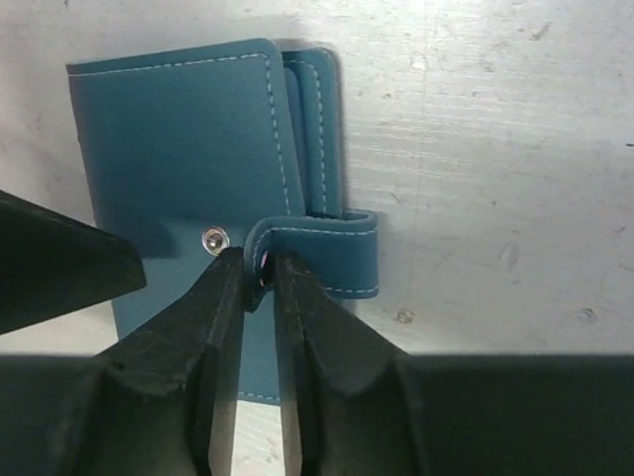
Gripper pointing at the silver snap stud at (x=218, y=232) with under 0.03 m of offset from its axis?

yes

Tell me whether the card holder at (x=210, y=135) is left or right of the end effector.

left

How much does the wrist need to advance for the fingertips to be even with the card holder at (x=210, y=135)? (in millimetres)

27 mm

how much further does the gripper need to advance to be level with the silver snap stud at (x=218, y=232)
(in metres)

0.013 m

